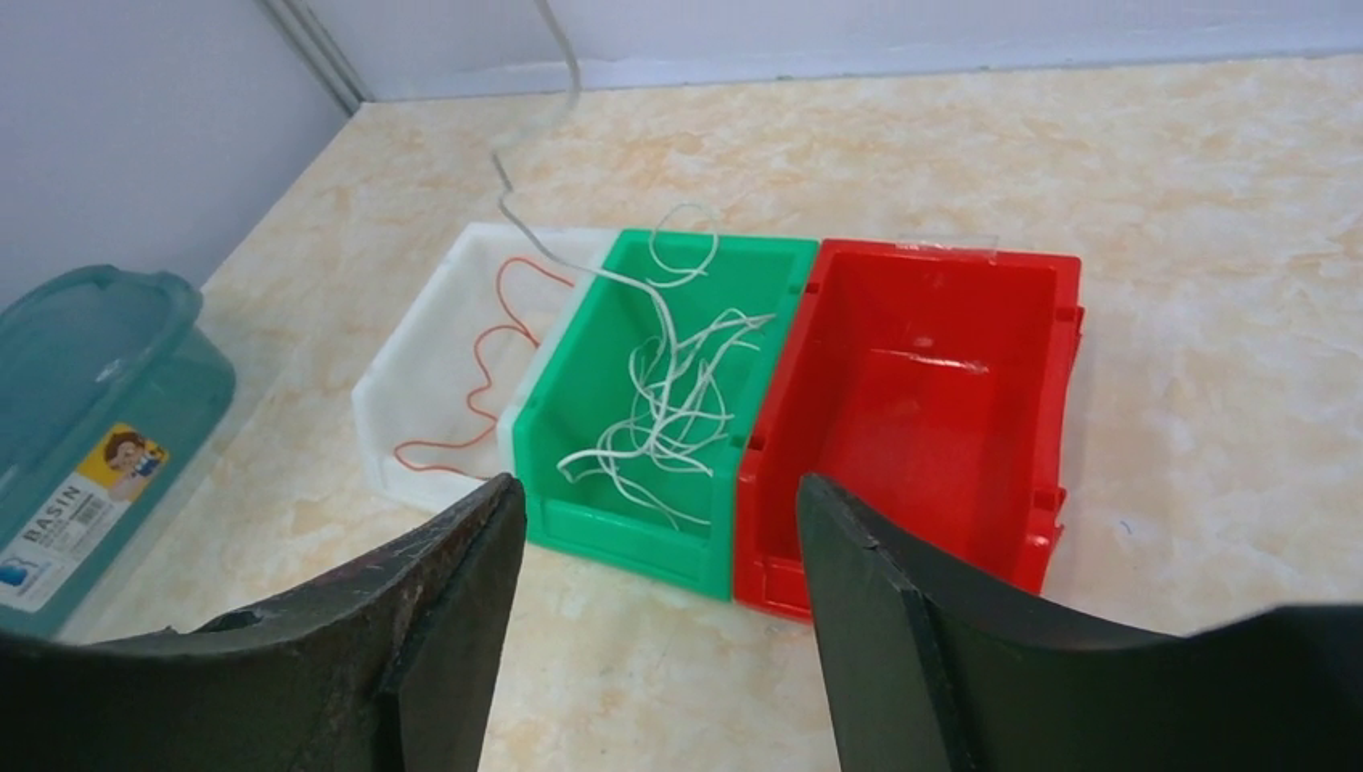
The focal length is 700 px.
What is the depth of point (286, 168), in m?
0.793
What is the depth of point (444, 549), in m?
0.099
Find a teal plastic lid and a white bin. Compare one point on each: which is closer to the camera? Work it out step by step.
Teal plastic lid: at (92, 325), depth ~ 60.5 cm
White bin: at (423, 377), depth ~ 43.4 cm
Compare the depths: 43.4 < 60.5
Answer: white bin
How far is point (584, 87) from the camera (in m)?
0.684
